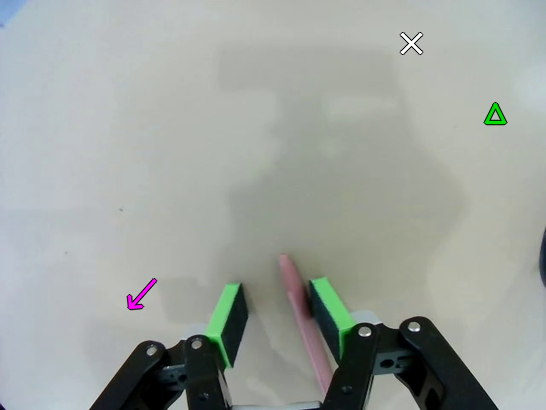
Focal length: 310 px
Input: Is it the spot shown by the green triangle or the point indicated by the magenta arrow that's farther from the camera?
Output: The point indicated by the magenta arrow
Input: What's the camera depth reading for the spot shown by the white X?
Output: 11.9 cm
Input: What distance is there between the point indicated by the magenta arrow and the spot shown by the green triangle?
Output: 23.2 cm
